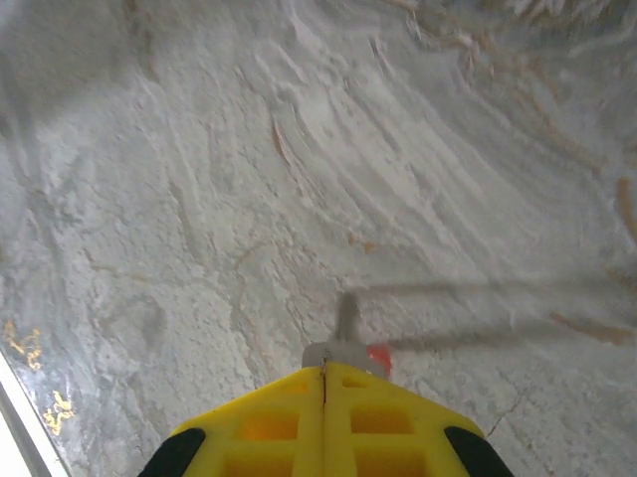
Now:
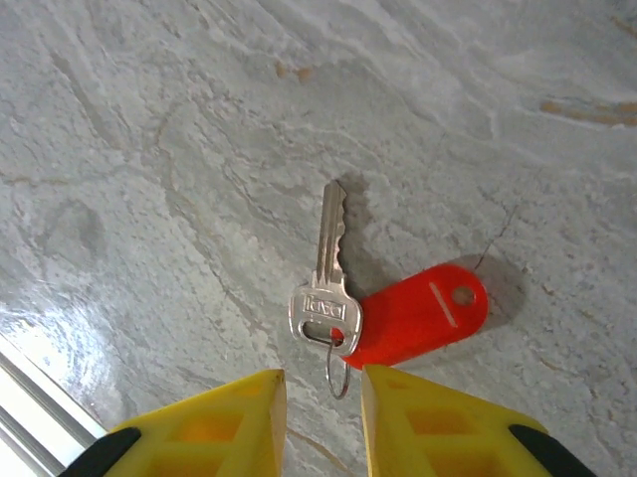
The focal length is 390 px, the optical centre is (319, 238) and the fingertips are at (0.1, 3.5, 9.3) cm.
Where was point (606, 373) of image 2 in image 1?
out of view
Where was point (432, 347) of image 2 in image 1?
out of view
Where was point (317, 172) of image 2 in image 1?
[365, 324]
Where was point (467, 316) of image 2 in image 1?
out of view
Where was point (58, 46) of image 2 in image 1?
[177, 178]
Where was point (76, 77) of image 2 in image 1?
[184, 203]
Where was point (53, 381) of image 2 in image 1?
[61, 459]
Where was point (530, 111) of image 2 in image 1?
[542, 317]
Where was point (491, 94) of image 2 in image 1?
[512, 297]
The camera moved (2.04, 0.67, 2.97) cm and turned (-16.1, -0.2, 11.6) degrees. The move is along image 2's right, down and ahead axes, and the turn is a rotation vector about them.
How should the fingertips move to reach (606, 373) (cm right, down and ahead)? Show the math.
Same point in image 1: out of view, so can't triangulate
Estimated depth: about 10.0 cm
Right of the camera = (x - centre x) * depth / focal length = (606 - 319) * 10.0 / 390 = 7.4 cm
Down from the camera = (y - centre y) * depth / focal length = (373 - 238) * 10.0 / 390 = 3.5 cm
Offset = (right, down, depth) - fingertips = (7.4, 3.5, 10.0) - (0.1, 3.5, 9.3) = (7.3, 0.0, 0.7) cm
Between the fingers? no
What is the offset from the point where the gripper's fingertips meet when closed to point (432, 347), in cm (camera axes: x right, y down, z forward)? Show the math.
Same point in image 1: out of view, so can't triangulate
Estimated depth: about 11.0 cm
Right of the camera = (x - centre x) * depth / focal length = (432 - 319) * 11.0 / 390 = 3.2 cm
Down from the camera = (y - centre y) * depth / focal length = (347 - 238) * 11.0 / 390 = 3.1 cm
Offset = (right, down, depth) - fingertips = (3.2, 3.1, 11.0) - (0.1, 3.5, 9.3) = (3.1, -0.4, 1.7) cm
Between the fingers? no
